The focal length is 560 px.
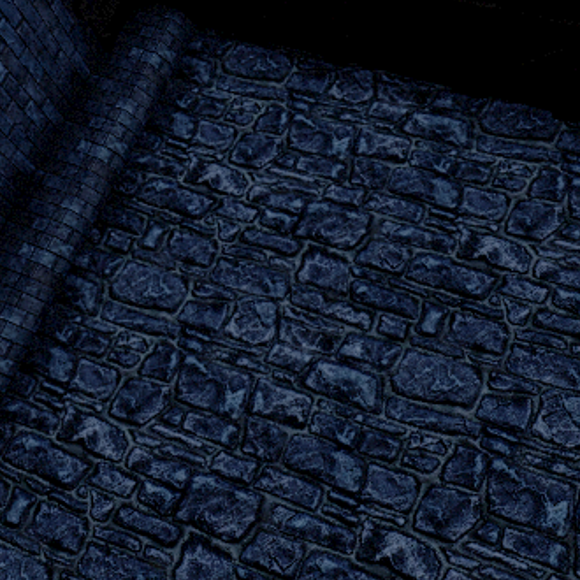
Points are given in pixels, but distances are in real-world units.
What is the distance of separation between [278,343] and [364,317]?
40.4 inches

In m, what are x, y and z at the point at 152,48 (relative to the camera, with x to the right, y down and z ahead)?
(-1.81, -3.19, 7.67)

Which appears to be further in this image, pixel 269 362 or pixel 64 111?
pixel 64 111

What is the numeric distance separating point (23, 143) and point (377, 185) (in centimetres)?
424

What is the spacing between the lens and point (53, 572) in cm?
580

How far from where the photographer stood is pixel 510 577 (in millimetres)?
5285

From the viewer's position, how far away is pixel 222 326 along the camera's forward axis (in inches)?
257

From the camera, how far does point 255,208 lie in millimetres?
7029

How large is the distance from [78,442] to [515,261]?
5348 mm

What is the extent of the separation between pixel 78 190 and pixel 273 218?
240 cm

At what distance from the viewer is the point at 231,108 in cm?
760

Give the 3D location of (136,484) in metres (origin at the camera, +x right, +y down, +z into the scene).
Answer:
(-1.64, 2.10, 6.02)

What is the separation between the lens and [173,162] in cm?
740

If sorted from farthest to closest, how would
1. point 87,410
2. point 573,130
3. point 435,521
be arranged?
point 573,130, point 87,410, point 435,521

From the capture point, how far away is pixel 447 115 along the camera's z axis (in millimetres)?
7183

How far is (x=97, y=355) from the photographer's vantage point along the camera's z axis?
658 centimetres

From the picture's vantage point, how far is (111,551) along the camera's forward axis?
229 inches

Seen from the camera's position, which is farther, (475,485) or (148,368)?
(148,368)

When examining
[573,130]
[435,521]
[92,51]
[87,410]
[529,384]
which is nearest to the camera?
[435,521]

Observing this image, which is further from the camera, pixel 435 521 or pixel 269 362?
pixel 269 362

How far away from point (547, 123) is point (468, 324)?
2.82m

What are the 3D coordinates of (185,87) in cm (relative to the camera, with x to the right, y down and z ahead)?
(-140, -273, 780)

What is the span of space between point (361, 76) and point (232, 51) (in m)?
1.82
